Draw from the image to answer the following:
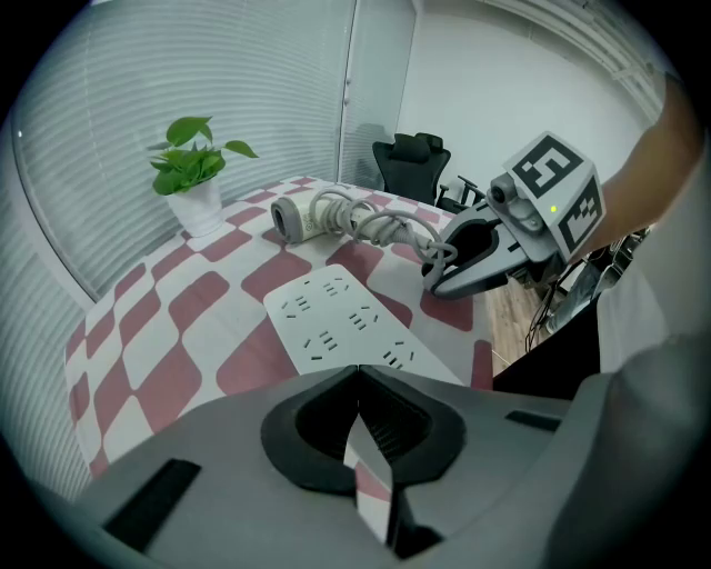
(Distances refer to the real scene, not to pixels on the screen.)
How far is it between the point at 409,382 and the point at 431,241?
0.141m

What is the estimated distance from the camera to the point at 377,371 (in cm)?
9.6

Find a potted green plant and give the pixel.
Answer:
[194, 178]

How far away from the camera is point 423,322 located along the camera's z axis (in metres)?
0.179

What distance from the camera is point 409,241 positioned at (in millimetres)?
174

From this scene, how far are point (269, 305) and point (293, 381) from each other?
0.083m

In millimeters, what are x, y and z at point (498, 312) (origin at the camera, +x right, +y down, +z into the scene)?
(1228, 249, 1184)

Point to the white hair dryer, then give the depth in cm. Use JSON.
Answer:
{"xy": [294, 218], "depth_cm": 21.1}

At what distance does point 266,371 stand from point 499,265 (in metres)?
0.235

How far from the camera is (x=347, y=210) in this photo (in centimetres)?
19.9

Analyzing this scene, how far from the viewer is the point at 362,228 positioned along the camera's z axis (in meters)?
0.194

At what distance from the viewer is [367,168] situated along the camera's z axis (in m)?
1.144

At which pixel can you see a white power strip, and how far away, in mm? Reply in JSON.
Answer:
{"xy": [339, 322], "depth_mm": 136}

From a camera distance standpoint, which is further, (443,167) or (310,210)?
(443,167)

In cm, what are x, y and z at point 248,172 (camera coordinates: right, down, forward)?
(-33.2, -34.3, 40.6)

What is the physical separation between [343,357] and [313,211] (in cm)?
19.1

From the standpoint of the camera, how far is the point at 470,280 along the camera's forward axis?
0.146 metres

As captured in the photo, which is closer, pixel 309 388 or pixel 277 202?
pixel 309 388

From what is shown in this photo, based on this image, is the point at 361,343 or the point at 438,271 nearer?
the point at 361,343

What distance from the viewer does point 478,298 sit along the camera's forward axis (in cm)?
21.2
